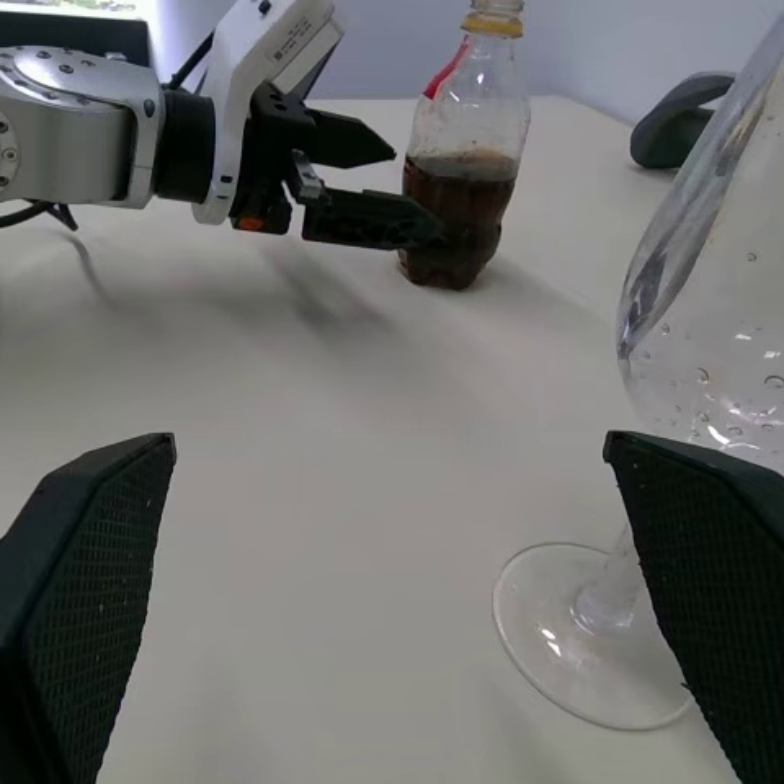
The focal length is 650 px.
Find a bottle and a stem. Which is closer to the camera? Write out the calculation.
Bottle: pixel (474, 110), depth: about 33.3 cm
Stem: pixel (605, 605), depth: about 22.8 cm
Depths: 22.8 < 33.3
Closer to the camera: stem
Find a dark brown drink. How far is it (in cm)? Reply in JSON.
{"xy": [467, 188], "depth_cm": 35.1}
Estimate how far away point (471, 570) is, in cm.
23.5
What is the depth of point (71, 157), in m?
0.276
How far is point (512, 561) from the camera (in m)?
0.240
